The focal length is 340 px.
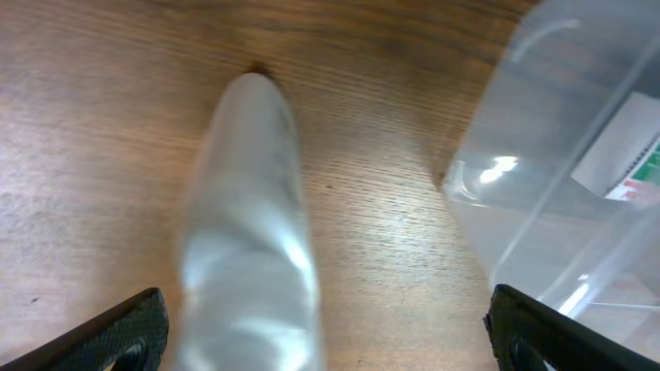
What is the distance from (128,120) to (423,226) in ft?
0.56

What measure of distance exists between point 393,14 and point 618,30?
110 millimetres

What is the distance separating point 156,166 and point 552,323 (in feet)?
0.56

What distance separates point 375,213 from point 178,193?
4.38 inches

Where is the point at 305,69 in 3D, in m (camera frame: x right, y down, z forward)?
(-0.012, -0.053, 0.151)

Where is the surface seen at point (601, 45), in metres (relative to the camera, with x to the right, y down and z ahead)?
(0.131, -0.068, 0.160)

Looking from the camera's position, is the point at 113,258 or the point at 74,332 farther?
the point at 113,258

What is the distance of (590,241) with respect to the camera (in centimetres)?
23.8

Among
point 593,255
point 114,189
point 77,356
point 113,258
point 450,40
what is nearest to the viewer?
point 77,356

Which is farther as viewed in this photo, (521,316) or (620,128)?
(620,128)

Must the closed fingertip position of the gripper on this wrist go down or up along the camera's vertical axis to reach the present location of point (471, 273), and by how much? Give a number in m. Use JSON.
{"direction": "down", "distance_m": 0.030}

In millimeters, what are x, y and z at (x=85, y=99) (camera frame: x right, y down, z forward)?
(-109, -39, 147)

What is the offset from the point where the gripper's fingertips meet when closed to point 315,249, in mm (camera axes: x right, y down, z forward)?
(-9, 6, 116)

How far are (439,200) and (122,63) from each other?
176mm

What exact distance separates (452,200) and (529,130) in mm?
57

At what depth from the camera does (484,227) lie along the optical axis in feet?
0.72

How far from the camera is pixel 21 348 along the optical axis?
0.756 feet

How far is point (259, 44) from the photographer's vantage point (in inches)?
5.64

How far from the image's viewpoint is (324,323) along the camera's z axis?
25.4 centimetres

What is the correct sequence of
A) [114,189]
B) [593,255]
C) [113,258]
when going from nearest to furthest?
[114,189]
[113,258]
[593,255]

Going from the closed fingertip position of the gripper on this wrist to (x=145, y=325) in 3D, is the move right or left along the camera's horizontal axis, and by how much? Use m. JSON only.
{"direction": "left", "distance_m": 0.047}

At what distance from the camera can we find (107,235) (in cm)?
18.8

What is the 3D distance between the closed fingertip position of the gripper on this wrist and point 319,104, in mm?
98

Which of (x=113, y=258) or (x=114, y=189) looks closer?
(x=114, y=189)

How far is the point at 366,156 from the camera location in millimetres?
179

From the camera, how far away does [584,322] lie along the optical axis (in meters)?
0.30

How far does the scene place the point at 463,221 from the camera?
0.21m
